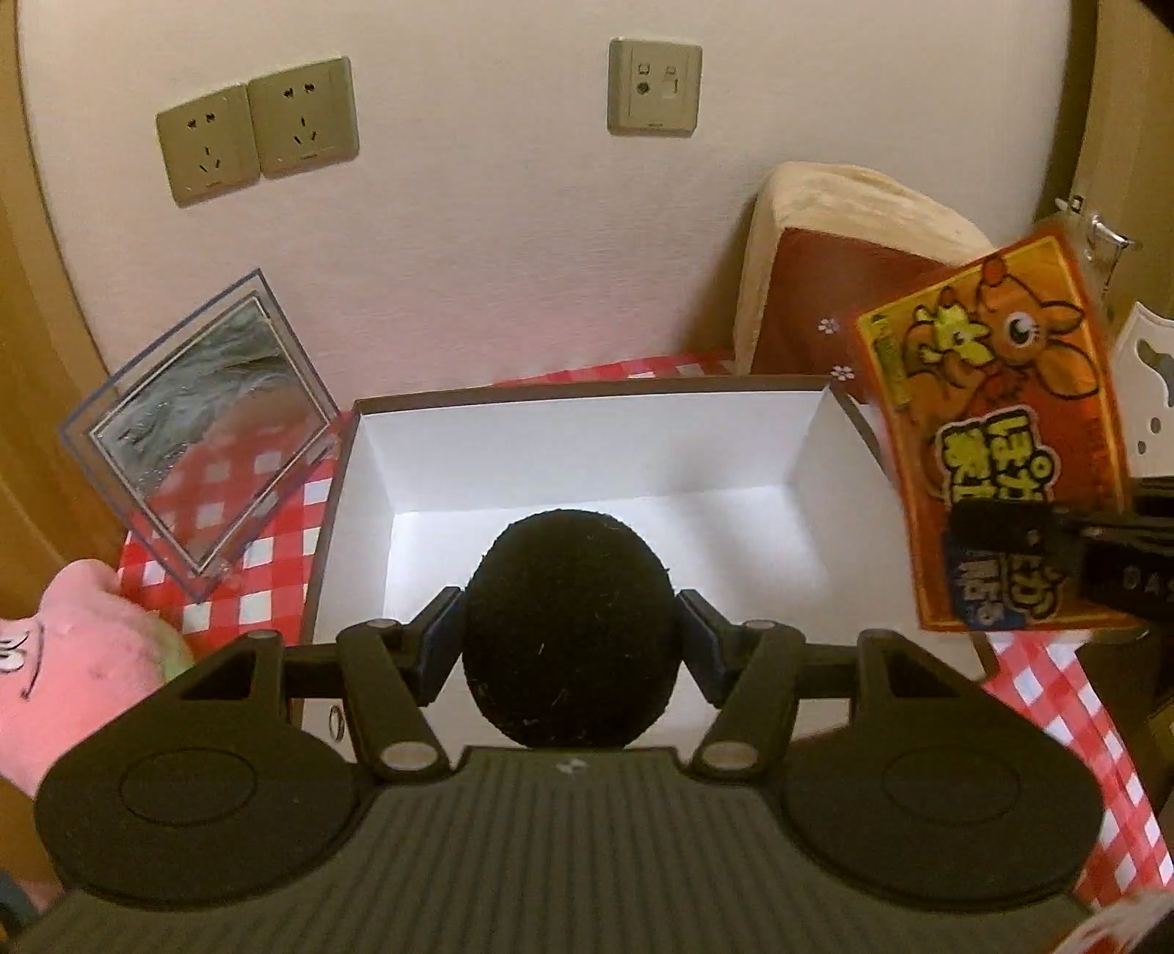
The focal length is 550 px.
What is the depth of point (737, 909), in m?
0.036
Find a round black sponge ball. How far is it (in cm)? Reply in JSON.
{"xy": [568, 632], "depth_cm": 11.9}
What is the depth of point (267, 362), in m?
0.403
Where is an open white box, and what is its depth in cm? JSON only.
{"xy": [587, 456], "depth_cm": 39.9}
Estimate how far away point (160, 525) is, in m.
0.319
